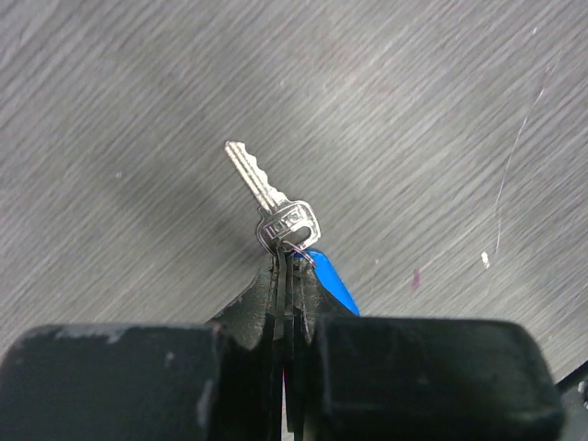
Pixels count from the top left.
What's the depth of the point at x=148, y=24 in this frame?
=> ~12.2 centimetres
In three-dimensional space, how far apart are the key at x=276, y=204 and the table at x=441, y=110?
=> ~7.7 centimetres
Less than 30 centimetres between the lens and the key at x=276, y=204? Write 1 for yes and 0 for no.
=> 1
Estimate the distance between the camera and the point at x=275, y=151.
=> ~14.0 centimetres
